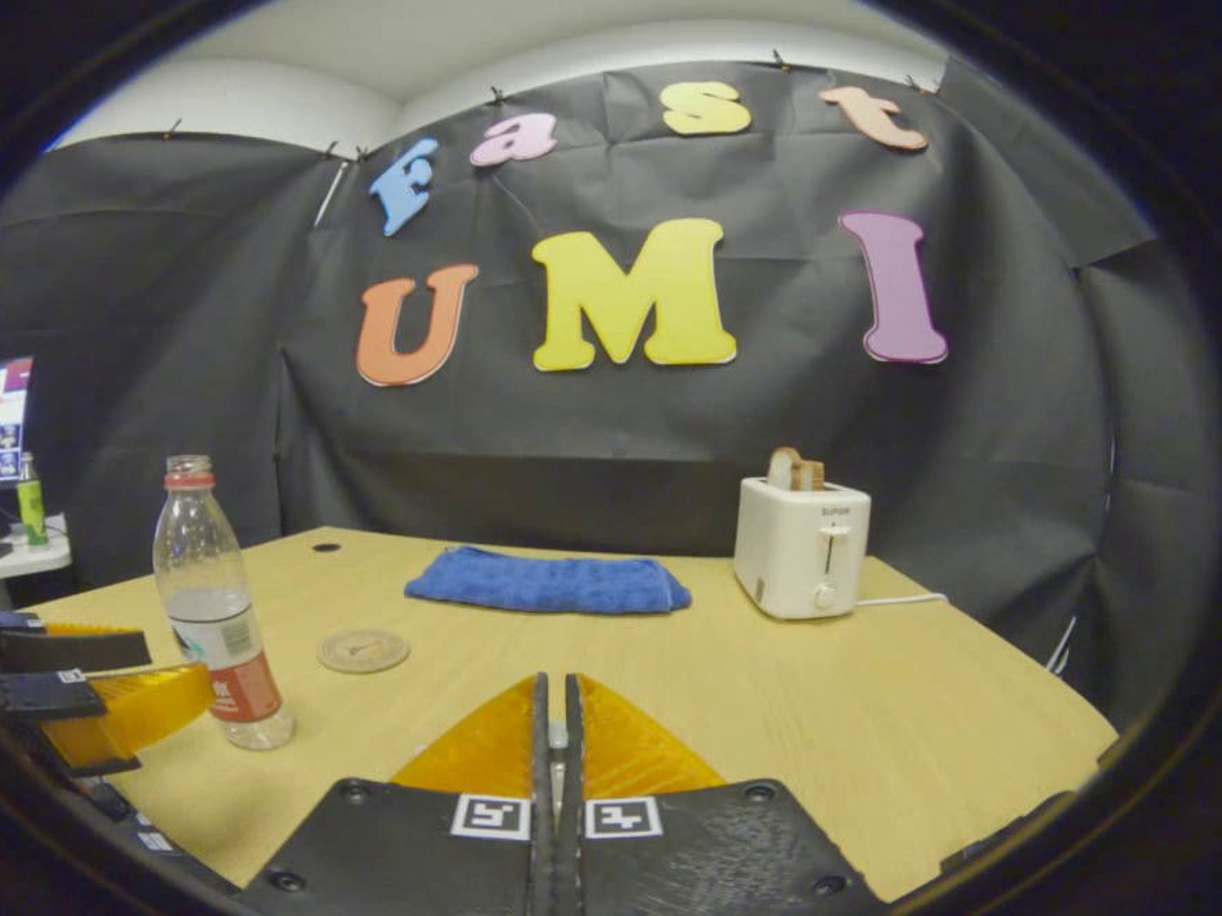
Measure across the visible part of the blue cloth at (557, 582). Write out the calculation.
Physical size ≈ 34.1 cm
Opposite edges: (422, 573), (689, 592)
Size in the image = sqrt((689 - 422)^2 + (592 - 573)^2) = 268 px
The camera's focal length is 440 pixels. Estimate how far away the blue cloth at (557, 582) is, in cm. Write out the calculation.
Distance from the camera = focal length * physical size / size in the image = 440 * 34.1 / 268 = 56.0 cm
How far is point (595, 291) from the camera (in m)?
0.703
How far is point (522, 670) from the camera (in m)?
0.349
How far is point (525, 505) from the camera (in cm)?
76.7
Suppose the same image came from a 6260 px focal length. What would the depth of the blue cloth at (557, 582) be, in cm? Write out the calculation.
Distance from the camera = focal length * physical size / size in the image = 6260 * 34.1 / 268 = 796.5 cm
